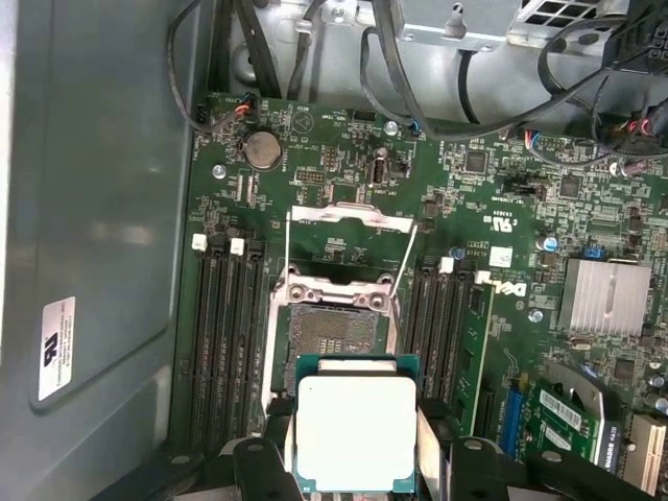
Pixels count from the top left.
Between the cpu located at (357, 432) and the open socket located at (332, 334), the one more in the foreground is the cpu.
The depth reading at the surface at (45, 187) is 4.6 inches.
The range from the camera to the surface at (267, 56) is 9.5 inches.
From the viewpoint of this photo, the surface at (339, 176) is 9.5 inches away.
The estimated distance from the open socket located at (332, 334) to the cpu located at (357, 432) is 3.9 inches.
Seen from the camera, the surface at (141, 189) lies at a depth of 7.2 inches.
